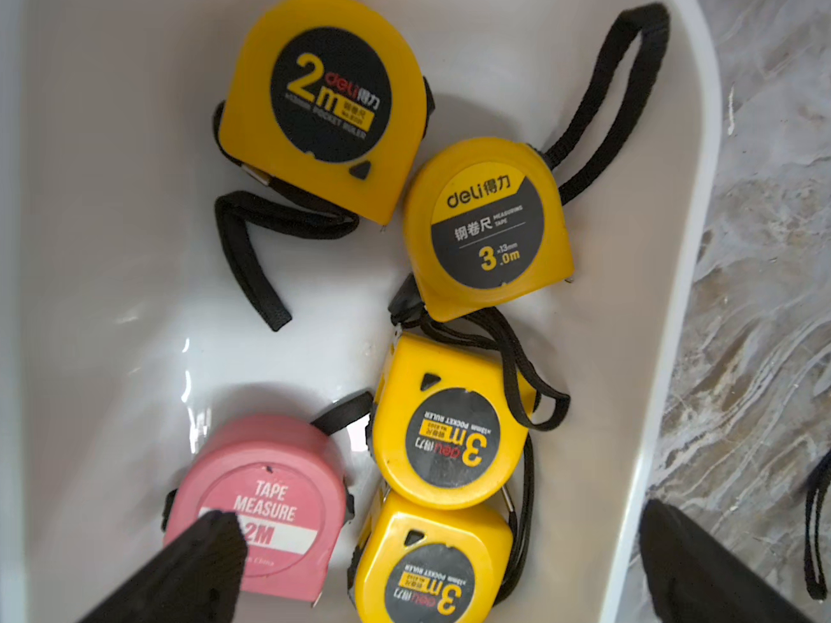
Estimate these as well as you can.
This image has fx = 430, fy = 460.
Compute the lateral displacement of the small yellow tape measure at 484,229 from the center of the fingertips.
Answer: Right by 1.4 centimeters.
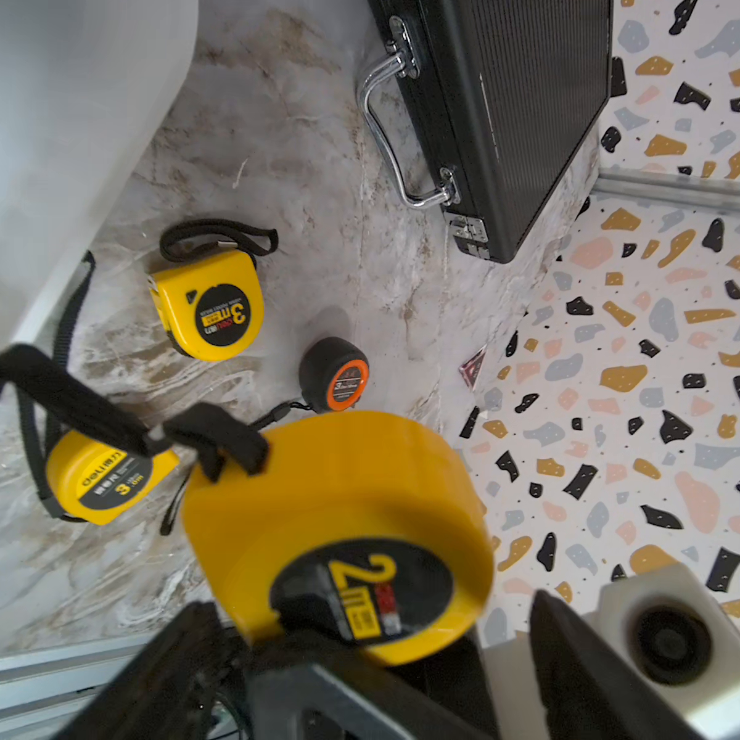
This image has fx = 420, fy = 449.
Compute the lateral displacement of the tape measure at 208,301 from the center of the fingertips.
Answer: Left by 9.5 centimeters.
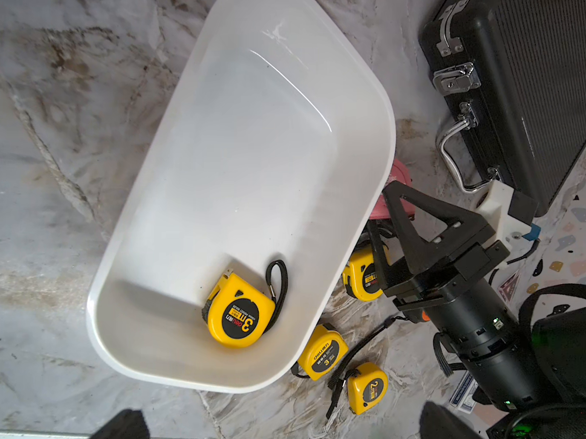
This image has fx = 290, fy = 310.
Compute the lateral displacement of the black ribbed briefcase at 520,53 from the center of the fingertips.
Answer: Right by 22.6 centimeters.
